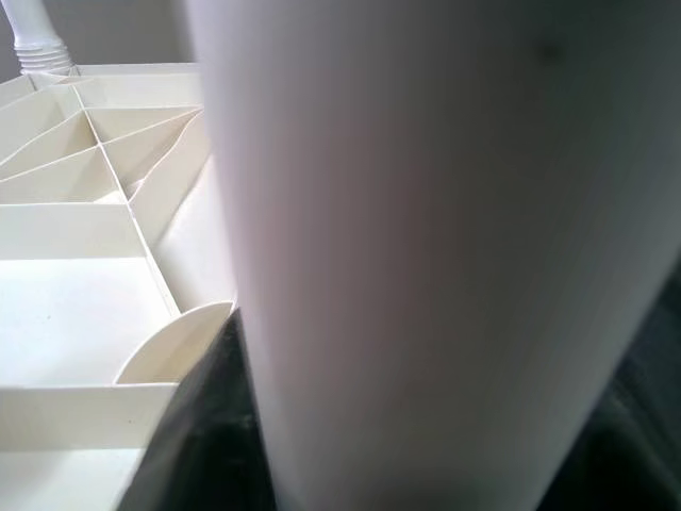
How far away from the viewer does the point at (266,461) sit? 63mm
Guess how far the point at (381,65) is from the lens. 46mm
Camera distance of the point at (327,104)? 50mm
